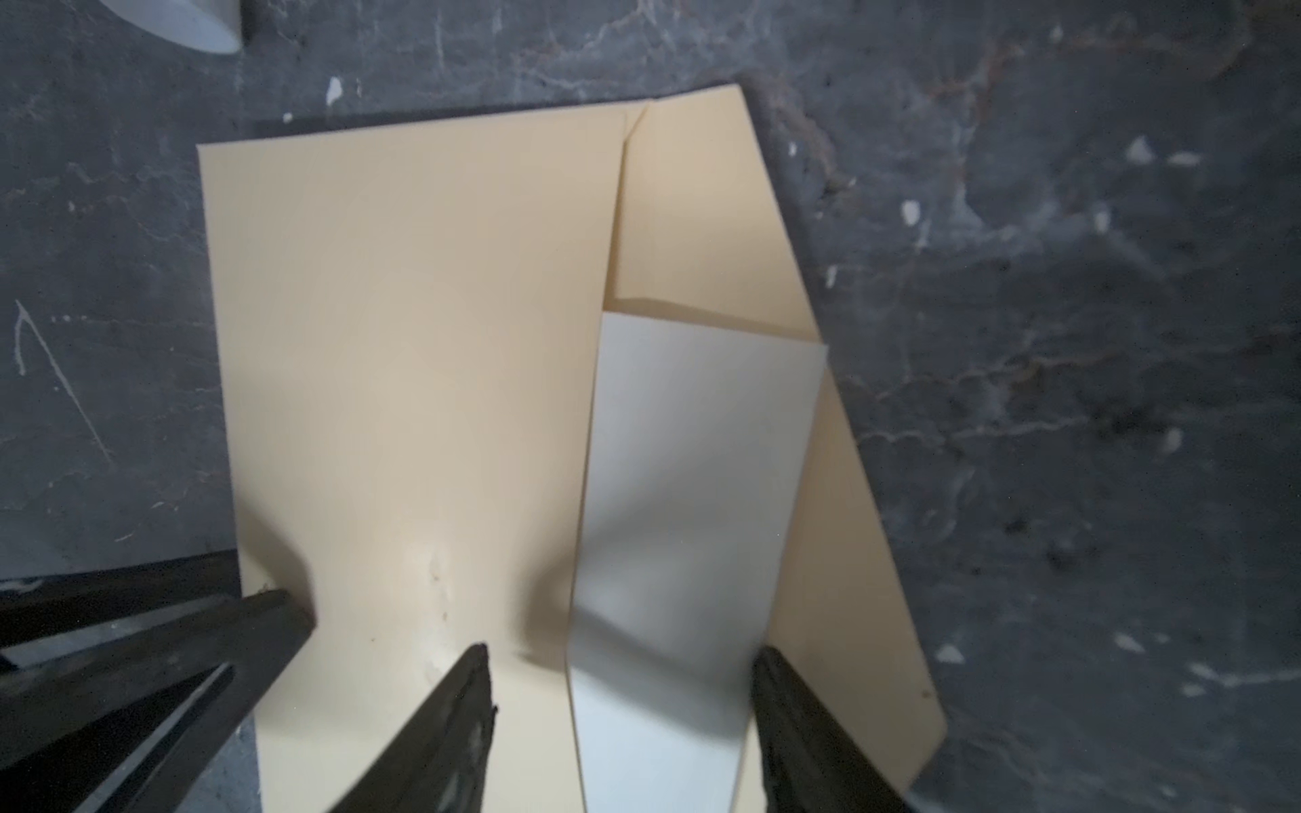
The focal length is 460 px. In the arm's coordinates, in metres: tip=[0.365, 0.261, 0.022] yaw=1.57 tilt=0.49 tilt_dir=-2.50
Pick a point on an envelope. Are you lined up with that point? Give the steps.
Envelope: pixel (427, 255)
Going straight down, the gripper lands at: (625, 649)
Offset right in the image ≈ -0.045 m
Offset up in the image ≈ 0.082 m
Image right, in the arm's axes = (cos(yaw), sin(yaw)) = (cos(1.57), sin(1.57)) = (0.001, 1.000)
Image up, in the arm's axes = (-sin(yaw), cos(yaw)) = (-1.000, 0.001)
Move = offset right × image right + offset up × image up = -0.045 × (0.001, 1.000) + 0.082 × (-1.000, 0.001) = (-0.082, -0.045) m
New position = tip + move = (0.365, 0.261) + (-0.082, -0.045) = (0.283, 0.216) m
Length of the move = √((-0.082)² + (-0.045)²) = 0.094 m
Lined up (within 0.02 m)? 0.094 ≥ 0.02, so no
